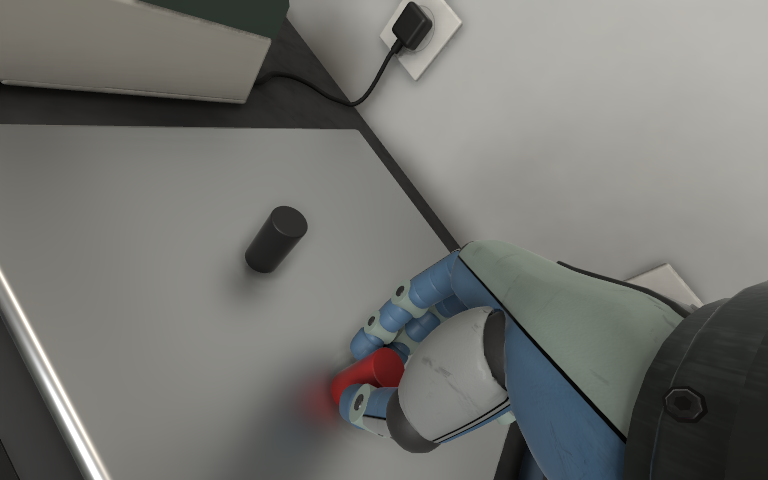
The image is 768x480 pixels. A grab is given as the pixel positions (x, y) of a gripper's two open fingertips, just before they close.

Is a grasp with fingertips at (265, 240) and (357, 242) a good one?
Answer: No

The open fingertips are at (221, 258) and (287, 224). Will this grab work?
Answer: Yes

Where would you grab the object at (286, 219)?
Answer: [[236, 219], [294, 284]]

